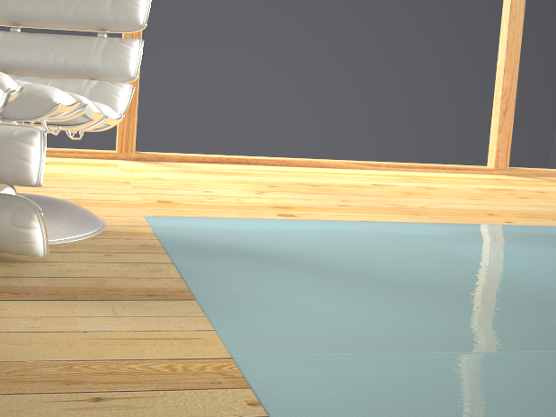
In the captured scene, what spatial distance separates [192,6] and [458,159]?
1.53 meters

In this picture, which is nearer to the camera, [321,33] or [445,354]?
[445,354]

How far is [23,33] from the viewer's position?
225cm

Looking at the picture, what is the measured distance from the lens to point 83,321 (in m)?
1.40

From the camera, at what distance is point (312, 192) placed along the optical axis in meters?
3.04

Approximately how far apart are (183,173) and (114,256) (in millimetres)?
1424

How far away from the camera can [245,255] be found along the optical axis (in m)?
1.98

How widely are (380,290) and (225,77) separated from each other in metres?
2.05

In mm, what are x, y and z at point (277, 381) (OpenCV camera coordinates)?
(-3, 257, 1225)

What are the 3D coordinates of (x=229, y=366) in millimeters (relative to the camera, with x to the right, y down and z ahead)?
(-77, 244, 1266)

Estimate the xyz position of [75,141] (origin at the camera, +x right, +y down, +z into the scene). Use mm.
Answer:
(-898, -295, 3474)

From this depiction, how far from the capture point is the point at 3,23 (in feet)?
7.64

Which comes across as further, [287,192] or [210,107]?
[210,107]

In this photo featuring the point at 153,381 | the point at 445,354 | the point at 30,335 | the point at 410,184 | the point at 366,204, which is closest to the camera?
the point at 153,381

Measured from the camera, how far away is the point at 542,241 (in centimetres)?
248

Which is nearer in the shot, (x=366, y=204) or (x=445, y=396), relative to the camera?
(x=445, y=396)

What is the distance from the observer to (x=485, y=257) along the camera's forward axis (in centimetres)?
219

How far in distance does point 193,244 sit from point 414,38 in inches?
86.8

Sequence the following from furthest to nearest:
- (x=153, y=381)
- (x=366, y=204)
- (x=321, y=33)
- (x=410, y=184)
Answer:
(x=321, y=33) > (x=410, y=184) > (x=366, y=204) > (x=153, y=381)

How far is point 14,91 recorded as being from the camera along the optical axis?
1337mm

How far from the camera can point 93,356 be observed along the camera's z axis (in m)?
1.25

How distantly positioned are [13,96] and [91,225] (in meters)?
0.75

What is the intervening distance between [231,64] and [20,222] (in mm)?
2083
